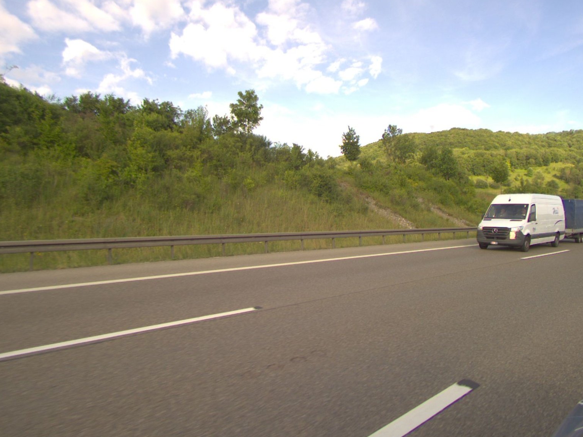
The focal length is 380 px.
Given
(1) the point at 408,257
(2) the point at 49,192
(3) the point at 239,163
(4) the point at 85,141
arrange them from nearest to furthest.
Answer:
(1) the point at 408,257 < (2) the point at 49,192 < (4) the point at 85,141 < (3) the point at 239,163

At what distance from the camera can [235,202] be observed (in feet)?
72.7

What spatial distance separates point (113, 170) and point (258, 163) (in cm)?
1387

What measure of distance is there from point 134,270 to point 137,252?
16.4 feet

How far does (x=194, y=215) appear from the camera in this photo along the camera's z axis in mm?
19403

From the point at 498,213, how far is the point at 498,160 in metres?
51.6

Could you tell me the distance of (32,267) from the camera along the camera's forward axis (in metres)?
10.4

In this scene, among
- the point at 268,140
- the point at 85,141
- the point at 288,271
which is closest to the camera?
the point at 288,271

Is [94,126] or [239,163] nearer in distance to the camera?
[94,126]

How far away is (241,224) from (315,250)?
21.0 feet

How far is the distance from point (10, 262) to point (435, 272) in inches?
471

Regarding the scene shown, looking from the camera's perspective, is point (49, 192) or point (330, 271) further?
point (49, 192)

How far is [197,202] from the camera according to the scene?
20.7m

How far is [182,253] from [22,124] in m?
13.9

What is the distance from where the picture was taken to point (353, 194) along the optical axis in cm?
3015

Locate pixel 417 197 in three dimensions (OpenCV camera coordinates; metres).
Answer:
(13.74, -2.25, 41.73)

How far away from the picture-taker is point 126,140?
2329cm

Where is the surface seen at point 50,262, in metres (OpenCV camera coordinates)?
(-7.19, 1.27, 11.23)

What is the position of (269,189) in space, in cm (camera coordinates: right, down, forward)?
(-154, -194, 2674)

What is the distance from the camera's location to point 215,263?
36.9ft

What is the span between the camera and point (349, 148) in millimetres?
42503

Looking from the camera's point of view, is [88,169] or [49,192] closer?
[49,192]

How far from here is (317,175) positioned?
95.4 ft
